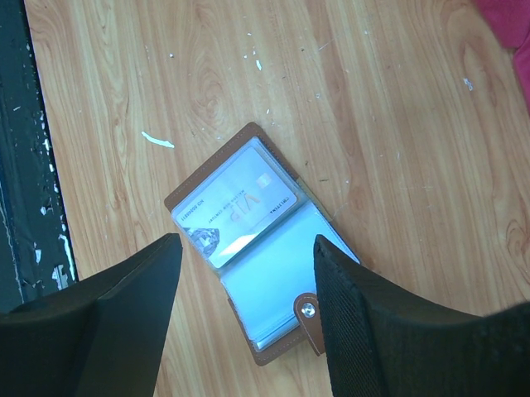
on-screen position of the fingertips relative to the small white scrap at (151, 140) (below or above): Below.
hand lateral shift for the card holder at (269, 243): 14 mm to the right.
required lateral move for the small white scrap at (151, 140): Left.
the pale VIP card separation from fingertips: 125 mm.
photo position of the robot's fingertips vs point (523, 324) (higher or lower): Higher.
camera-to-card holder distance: 269 mm.
